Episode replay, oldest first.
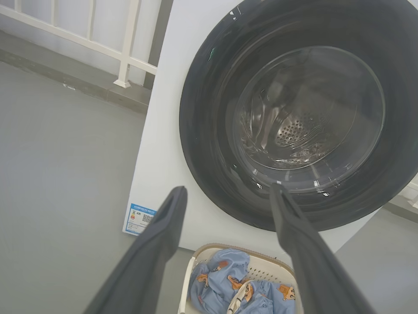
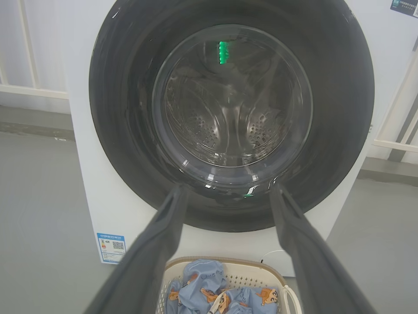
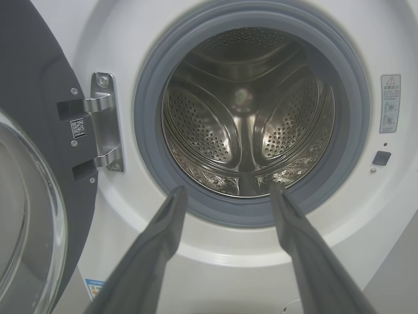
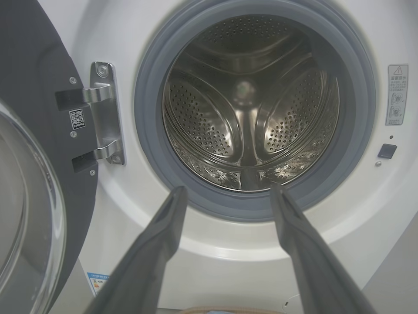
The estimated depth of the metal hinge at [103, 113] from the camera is 30 cm.
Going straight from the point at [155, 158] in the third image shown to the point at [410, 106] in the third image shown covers 37 cm.
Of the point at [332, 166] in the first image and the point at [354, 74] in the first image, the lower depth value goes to the point at [354, 74] in the first image.
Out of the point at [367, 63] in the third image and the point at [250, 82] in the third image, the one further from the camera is the point at [250, 82] in the third image.
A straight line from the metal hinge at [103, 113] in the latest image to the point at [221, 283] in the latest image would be 38 cm long.
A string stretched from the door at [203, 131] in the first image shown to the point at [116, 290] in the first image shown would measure 36 cm.
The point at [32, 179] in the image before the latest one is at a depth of 18 cm.
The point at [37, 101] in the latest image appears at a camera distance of 21 cm.
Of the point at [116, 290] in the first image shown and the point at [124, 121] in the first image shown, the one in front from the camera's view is the point at [116, 290] in the first image shown.
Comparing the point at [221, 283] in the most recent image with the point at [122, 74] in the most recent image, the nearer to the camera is the point at [122, 74] in the most recent image.
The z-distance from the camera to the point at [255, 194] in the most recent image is 40 cm.
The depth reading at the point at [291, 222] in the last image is 8 cm.
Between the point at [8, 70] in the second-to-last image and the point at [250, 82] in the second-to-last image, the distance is 51 cm.
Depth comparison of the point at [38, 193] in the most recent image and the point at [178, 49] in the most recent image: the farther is the point at [178, 49] in the most recent image.
